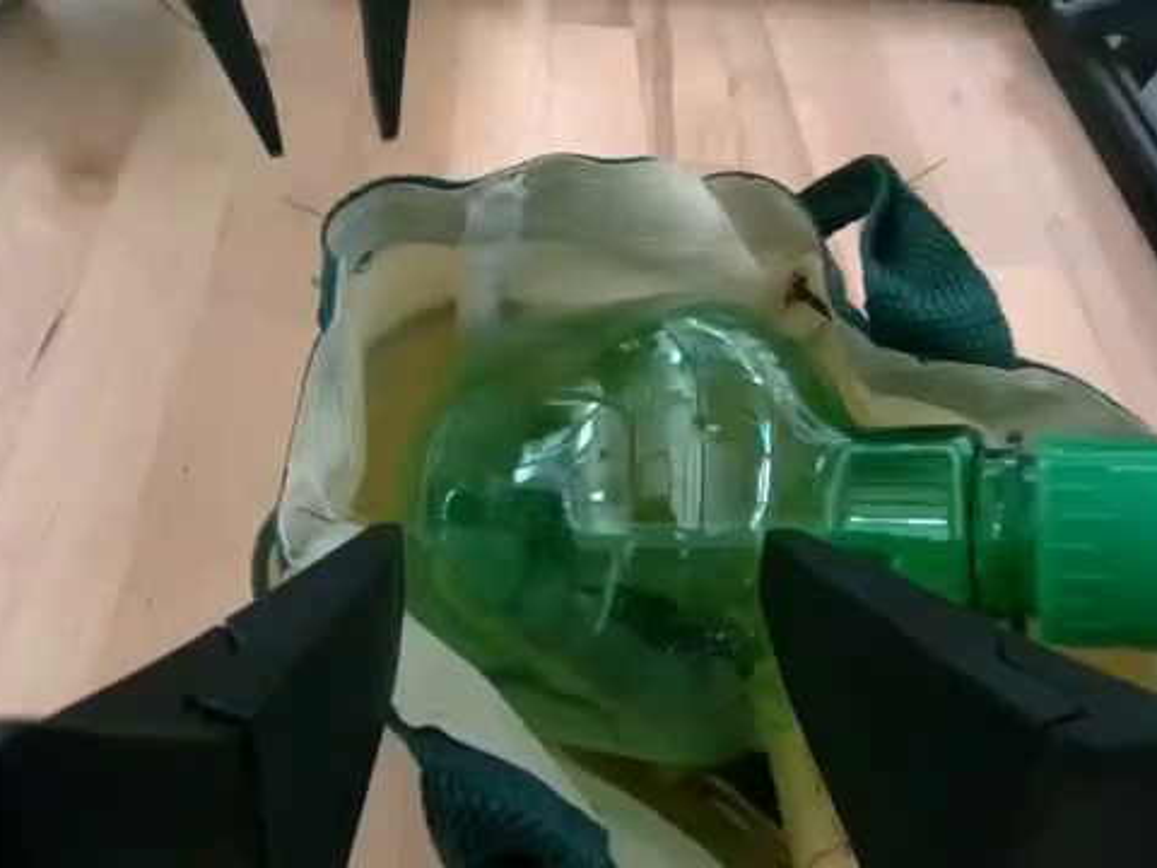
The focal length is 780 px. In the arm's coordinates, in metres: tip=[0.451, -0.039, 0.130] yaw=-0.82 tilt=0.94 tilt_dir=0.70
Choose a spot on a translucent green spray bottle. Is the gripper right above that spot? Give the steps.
Translucent green spray bottle: pixel (623, 531)
Going straight down, the gripper lands at: (575, 610)
Offset right in the picture ≈ 0.007 m
Offset up in the picture ≈ 0.010 m
Picture right, in the arm's axes = (cos(yaw), sin(yaw)) = (cos(-0.82), sin(-0.82)) = (0.682, -0.731)
Picture up, in the arm's axes = (-sin(yaw), cos(yaw)) = (0.731, 0.682)
Move = offset right × picture right + offset up × picture up = 0.007 × (0.682, -0.731) + 0.010 × (0.731, 0.682) = (0.012, 0.002) m
New position = tip + move = (0.451, -0.039) + (0.012, 0.002) = (0.463, -0.037) m
Distance to move = √(0.012² + 0.002²) = 0.012 m
Lined up (within 0.02 m)? 0.012 < 0.02, so yes
